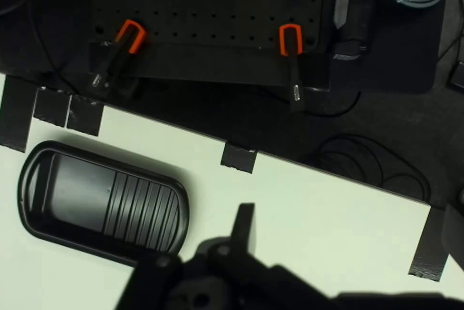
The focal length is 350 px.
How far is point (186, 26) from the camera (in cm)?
49.3
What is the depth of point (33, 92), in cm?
52.0
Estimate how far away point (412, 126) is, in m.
1.310
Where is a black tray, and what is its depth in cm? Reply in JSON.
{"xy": [101, 206], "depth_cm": 54.6}
